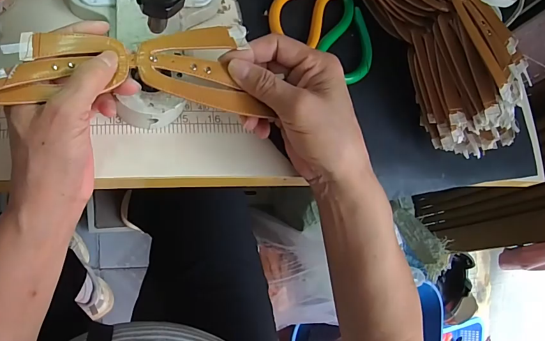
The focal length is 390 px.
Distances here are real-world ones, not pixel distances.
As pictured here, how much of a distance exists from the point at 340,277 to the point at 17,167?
0.840 ft

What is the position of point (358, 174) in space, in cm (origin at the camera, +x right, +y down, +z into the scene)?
(5.9, 0.2, 26.5)

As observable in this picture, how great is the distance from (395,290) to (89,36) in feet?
0.95

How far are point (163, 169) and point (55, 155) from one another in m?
0.10

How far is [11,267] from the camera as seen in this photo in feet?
0.64

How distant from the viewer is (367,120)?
0.36m

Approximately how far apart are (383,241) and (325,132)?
9.9 cm

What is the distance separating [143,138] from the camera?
0.28 meters

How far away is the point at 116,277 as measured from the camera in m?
0.92

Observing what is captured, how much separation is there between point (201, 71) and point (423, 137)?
229 mm

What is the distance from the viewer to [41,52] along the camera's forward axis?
8.09 inches

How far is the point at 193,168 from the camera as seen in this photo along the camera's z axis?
29.1cm

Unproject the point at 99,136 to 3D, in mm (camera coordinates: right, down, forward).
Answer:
(-126, -27, 269)

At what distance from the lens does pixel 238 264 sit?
1.623ft

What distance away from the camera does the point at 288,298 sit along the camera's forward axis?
0.87 meters

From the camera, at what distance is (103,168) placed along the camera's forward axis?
264 mm

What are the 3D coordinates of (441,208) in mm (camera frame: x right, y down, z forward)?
(495, 92, 1056)
